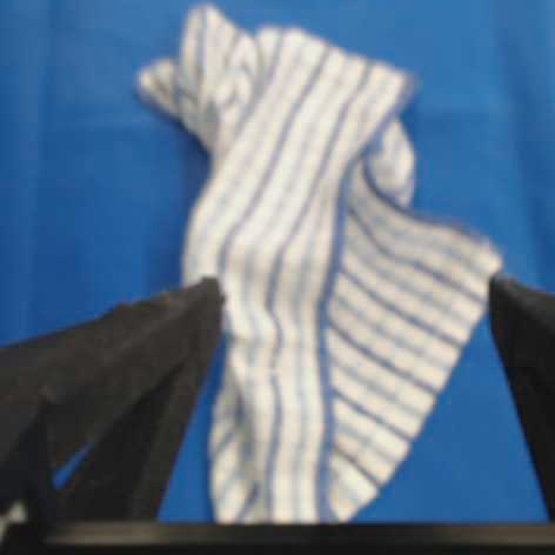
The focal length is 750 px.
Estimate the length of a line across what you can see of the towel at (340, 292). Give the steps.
True size: about 27.6 cm
Endpoints: (293, 28), (376, 493)
Size in the image = sqrt((376 - 293)^2 + (493 - 28)^2) = 472 px
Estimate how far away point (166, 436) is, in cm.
13.6
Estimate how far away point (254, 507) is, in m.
0.371
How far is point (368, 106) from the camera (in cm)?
42.9
